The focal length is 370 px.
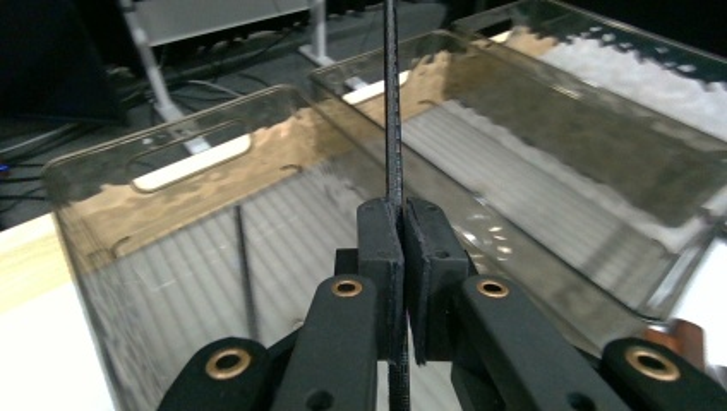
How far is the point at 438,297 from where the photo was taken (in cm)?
7.8

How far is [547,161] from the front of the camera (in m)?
0.334

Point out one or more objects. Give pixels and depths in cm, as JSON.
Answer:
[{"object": "black chopstick", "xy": [391, 112], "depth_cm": 12.1}]

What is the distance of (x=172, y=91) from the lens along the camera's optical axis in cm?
165.7

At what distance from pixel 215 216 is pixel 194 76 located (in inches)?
66.18

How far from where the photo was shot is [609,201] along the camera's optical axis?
306 millimetres

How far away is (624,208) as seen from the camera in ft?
0.988

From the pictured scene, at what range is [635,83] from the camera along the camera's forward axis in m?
0.397

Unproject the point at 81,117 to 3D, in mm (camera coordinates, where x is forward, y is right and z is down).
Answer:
(1271, -972, -304)

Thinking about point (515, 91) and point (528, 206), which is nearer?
point (528, 206)

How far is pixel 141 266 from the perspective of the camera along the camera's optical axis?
0.249 m

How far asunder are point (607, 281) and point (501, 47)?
0.717 feet

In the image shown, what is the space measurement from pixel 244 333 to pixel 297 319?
32 millimetres

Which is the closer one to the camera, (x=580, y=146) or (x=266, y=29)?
(x=580, y=146)

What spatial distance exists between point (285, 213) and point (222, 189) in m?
0.052

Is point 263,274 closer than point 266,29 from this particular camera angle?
Yes

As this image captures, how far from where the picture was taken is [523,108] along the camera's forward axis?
332 millimetres

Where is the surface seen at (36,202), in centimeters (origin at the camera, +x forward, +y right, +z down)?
(119.5, -105.8, -0.8)
